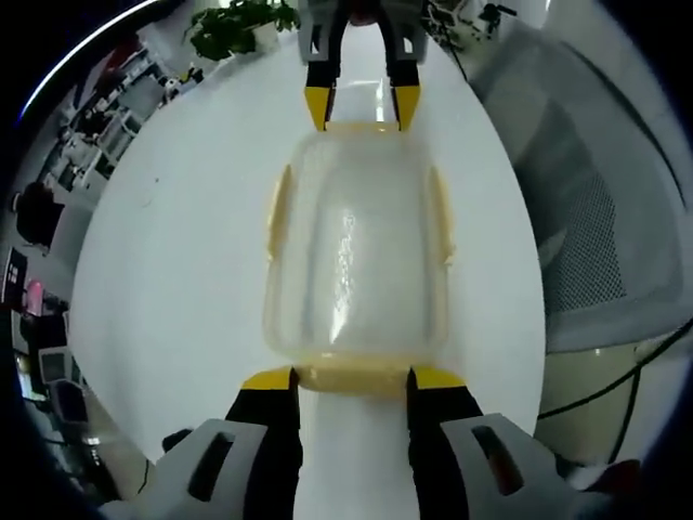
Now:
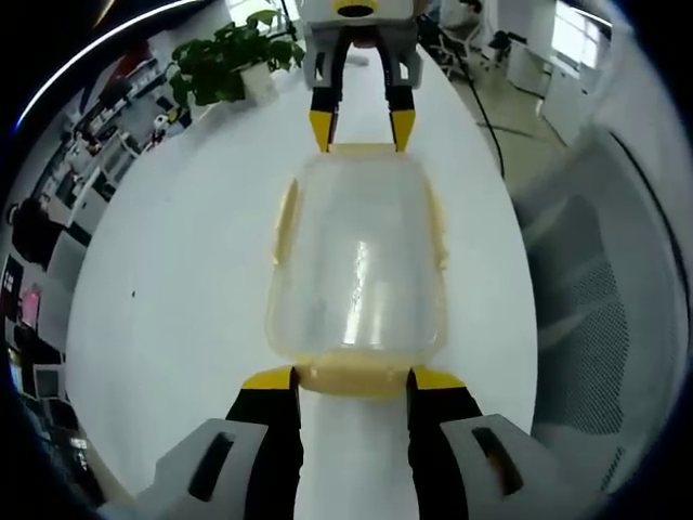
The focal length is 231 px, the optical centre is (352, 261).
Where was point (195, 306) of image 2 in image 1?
[221, 155]
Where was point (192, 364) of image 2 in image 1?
[210, 193]
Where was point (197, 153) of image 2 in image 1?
[216, 89]
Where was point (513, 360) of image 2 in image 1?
[484, 152]
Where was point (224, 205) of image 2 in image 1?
[248, 102]
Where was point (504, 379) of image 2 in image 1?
[480, 161]
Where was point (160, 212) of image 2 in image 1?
[185, 127]
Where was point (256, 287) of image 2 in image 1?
[276, 128]
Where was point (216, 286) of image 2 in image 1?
[241, 138]
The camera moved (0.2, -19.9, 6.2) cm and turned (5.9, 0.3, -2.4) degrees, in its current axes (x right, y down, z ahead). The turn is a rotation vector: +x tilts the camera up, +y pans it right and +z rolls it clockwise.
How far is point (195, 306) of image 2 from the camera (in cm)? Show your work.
Match in image 1: (221, 155)
Lens distortion: too large to triangulate
Depth by eye ≈ 24.2 cm
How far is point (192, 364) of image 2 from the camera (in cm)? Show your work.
Match in image 1: (210, 193)
Lens distortion: too large to triangulate
Depth by eye ≈ 20.9 cm
